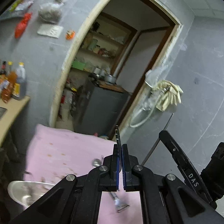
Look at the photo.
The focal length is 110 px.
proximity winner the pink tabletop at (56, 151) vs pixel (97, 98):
The pink tabletop at (56, 151)
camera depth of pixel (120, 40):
5.6 ft
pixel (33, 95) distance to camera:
2.1 ft
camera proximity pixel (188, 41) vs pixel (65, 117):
Pixel (188, 41)
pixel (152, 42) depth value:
3.9 ft
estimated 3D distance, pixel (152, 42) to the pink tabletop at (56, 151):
5.4 ft
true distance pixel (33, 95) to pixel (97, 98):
2.4 ft
